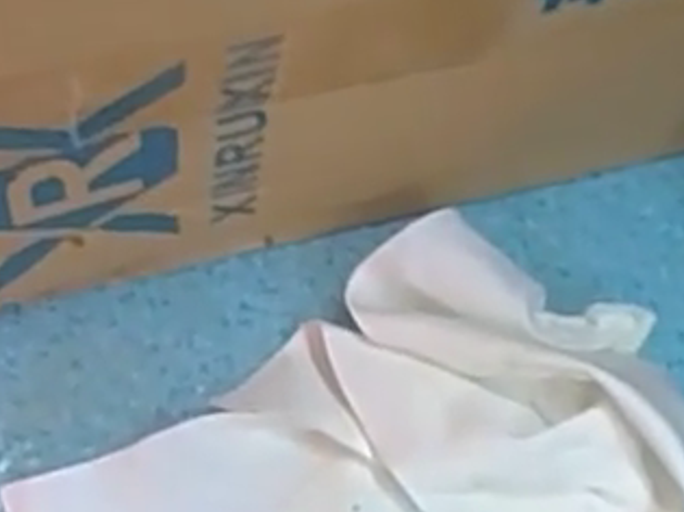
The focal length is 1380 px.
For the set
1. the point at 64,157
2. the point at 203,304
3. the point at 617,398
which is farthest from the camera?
the point at 203,304

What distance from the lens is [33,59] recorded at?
0.833 feet

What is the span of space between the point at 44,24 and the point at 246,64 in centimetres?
5.2

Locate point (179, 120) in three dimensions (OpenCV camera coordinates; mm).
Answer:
(-35, -30, 299)

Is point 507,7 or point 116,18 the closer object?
point 116,18

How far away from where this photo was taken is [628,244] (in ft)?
1.306

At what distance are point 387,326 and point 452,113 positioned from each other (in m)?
0.056

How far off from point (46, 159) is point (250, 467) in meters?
0.101

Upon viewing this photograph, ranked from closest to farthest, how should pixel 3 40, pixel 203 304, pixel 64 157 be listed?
pixel 3 40 → pixel 64 157 → pixel 203 304

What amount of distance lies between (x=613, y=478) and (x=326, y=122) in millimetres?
113

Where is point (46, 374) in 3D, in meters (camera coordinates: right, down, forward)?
(-0.079, 0.031, 0.362)

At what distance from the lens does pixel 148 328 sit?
37.0 centimetres

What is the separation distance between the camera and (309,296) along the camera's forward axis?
38.0cm

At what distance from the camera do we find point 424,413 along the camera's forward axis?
344 millimetres

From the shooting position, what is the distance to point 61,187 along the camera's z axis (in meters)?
0.309

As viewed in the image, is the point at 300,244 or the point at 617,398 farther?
the point at 300,244

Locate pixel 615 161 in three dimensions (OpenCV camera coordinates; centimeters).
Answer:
(7.7, -2.7, 40.3)

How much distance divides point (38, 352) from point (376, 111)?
0.114 m

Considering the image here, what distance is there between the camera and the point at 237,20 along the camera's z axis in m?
0.267

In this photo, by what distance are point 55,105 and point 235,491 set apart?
0.120 metres

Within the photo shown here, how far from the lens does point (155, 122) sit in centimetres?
29.5

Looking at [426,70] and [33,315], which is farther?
[33,315]

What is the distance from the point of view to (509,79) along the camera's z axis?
0.331 meters
